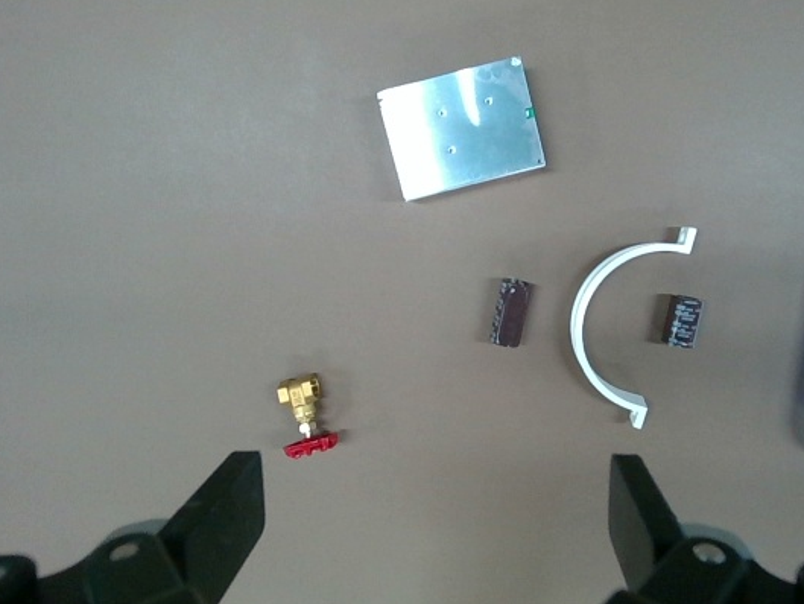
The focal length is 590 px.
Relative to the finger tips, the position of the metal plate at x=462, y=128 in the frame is higher.
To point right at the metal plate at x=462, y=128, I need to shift 0 inches to the right and 6 inches up.
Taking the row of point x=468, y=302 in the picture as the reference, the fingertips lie below it.
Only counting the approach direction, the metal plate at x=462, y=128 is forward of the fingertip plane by 15 inches.
